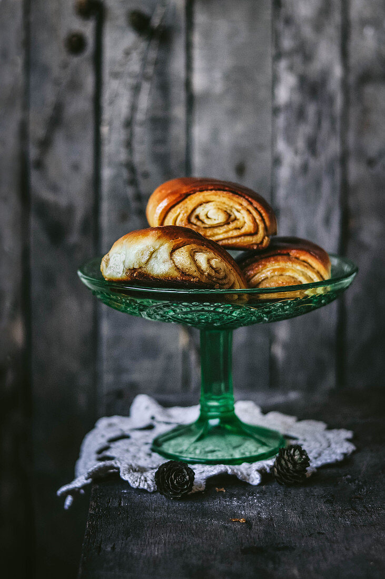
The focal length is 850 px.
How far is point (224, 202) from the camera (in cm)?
65.6
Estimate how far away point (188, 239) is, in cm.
60.1
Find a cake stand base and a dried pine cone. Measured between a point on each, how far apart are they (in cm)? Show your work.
Cake stand base: at (218, 441), depth ≈ 67.6 cm
Dried pine cone: at (290, 465), depth ≈ 62.2 cm
Offset across the image ≈ 5.2 cm
Depth offset = 67.6 - 62.2 = 5.4 cm
Distance = √(offset across the image² + depth offset²) = √(5.2² + 5.4²) = 7.5 cm
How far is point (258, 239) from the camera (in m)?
0.656
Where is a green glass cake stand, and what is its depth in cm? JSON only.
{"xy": [217, 352], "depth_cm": 68.6}
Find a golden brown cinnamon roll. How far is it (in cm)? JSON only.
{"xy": [170, 260], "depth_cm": 59.5}
